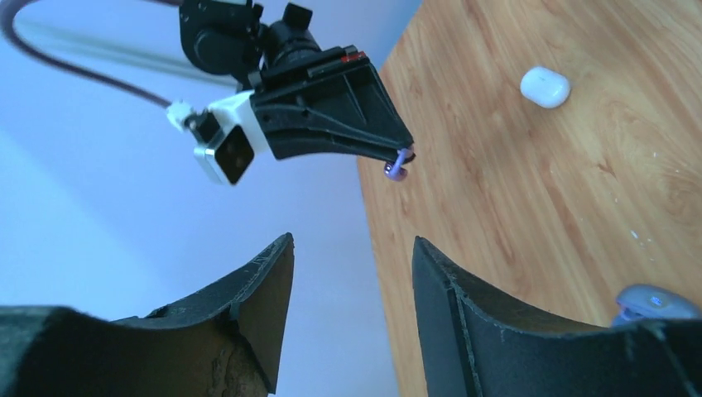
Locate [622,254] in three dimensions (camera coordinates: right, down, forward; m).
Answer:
(0.267, 0.053, 0.356)

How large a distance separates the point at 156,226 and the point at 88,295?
0.486ft

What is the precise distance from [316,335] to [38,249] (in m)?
0.468

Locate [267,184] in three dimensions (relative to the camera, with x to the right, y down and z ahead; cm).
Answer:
(-19.6, -3.7, 78.4)

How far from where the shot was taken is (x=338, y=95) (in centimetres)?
28.0

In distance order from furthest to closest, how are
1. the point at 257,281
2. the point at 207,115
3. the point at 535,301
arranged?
the point at 535,301
the point at 207,115
the point at 257,281

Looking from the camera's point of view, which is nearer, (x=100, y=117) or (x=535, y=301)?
(x=535, y=301)

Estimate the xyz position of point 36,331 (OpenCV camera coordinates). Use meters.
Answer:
(-0.029, 0.012, 0.032)

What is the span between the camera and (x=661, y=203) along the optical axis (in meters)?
0.330

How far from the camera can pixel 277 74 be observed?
27.7cm

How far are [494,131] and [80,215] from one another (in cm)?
68.3

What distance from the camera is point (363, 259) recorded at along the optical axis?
0.793 metres

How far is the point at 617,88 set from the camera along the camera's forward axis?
0.375m

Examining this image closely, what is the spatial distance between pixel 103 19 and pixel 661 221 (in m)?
0.974

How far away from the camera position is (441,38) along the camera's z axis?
25.81 inches

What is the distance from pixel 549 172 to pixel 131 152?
720mm

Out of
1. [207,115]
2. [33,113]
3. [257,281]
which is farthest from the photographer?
[33,113]

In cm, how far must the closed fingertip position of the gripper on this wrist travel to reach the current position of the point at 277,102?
16.5

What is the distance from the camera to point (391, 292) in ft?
2.380

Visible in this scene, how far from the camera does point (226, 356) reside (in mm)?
66

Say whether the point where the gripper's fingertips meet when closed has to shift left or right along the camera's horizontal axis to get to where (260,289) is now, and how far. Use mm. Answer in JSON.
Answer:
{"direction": "left", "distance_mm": 23}

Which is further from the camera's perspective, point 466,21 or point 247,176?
point 247,176

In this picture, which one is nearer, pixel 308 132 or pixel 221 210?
pixel 308 132

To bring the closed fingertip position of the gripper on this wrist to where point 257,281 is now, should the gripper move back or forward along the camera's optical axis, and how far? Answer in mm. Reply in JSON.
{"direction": "back", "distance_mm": 55}

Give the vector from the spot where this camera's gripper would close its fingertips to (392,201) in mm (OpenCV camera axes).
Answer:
(75, -18, 604)

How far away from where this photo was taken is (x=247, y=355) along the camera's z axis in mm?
79

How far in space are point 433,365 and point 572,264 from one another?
1.223ft
